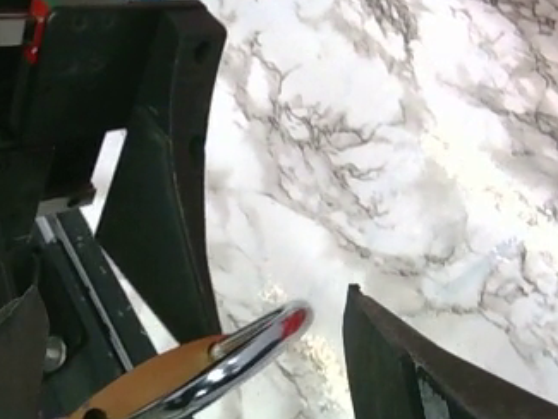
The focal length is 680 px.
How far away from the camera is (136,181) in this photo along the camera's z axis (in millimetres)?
239

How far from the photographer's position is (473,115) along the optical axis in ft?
1.47

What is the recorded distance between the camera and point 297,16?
21.26 inches

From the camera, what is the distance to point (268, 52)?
21.42 inches

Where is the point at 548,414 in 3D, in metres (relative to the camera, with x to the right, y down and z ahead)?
(0.032, 0.025, 0.083)

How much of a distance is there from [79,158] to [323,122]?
27.1 centimetres

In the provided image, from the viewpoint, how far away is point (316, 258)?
471 mm

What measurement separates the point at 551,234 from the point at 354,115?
157 millimetres

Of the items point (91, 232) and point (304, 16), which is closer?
point (304, 16)

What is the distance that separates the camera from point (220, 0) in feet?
1.92

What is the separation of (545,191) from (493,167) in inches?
1.35

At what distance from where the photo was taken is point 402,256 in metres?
0.44

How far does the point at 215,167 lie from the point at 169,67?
1.054ft

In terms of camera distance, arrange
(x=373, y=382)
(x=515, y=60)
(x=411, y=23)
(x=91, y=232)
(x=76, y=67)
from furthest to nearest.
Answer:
(x=91, y=232) > (x=411, y=23) > (x=515, y=60) > (x=76, y=67) > (x=373, y=382)

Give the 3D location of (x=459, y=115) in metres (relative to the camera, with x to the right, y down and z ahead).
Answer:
(0.117, -0.061, 0.452)

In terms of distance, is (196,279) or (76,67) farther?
(196,279)

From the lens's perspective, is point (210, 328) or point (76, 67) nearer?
point (76, 67)

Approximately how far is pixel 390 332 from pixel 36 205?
15.9cm

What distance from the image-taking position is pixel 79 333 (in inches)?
21.67

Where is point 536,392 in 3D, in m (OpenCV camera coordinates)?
(0.142, 0.102, 0.384)

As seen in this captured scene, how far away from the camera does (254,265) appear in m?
0.49

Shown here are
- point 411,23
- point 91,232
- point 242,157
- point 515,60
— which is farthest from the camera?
point 91,232
